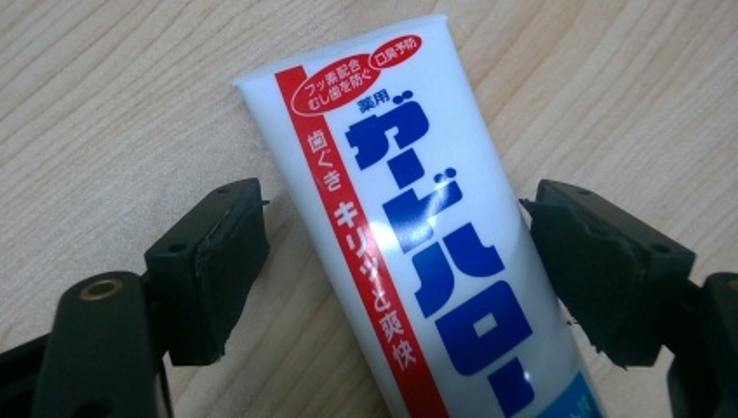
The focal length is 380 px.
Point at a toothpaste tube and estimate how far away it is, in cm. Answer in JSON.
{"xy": [362, 107], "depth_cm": 9.1}
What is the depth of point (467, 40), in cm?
11.3
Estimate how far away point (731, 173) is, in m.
0.111
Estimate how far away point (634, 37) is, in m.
0.115
